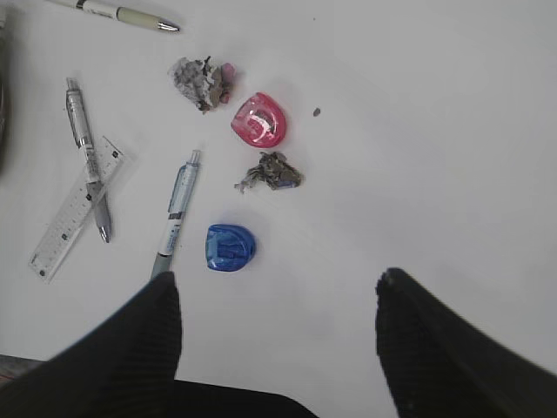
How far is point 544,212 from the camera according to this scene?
11.92 inches

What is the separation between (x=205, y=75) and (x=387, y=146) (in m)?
0.151

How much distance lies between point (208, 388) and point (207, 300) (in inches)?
3.19

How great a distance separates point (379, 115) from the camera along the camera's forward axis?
1.063 ft

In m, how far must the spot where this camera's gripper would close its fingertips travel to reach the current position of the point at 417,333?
0.043

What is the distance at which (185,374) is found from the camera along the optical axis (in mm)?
388

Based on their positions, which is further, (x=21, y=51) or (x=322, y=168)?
(x=21, y=51)

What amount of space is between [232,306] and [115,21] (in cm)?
26.5

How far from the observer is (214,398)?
1.260ft

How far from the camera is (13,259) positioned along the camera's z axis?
0.424 metres

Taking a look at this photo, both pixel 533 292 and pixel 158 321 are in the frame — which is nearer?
pixel 158 321

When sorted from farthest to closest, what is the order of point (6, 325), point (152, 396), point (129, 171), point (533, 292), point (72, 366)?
point (6, 325)
point (129, 171)
point (533, 292)
point (152, 396)
point (72, 366)

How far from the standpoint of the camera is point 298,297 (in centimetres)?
35.5

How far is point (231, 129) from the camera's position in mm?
354

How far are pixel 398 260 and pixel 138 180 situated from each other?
0.231 metres

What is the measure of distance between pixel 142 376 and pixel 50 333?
1.308ft

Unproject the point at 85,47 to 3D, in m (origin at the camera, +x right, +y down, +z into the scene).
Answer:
(-0.171, -0.127, 0.380)

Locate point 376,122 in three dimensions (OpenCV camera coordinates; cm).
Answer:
(7.3, -5.3, 32.5)

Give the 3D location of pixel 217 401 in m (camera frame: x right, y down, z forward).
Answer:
(-0.056, 0.187, 0.383)

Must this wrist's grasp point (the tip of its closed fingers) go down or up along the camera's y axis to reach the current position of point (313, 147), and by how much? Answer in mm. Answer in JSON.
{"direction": "up", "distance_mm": 61}

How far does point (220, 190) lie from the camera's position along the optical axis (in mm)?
362

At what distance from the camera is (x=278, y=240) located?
0.354 metres

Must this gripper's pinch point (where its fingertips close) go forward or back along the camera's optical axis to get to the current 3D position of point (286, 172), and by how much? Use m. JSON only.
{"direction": "forward", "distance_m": 0.213}

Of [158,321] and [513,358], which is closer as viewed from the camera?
[513,358]

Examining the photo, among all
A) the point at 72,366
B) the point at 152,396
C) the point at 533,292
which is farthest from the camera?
the point at 533,292

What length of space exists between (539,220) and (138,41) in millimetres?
344

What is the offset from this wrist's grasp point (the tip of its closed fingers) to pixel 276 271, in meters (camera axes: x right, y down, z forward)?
(-0.002, 0.041, 0.236)
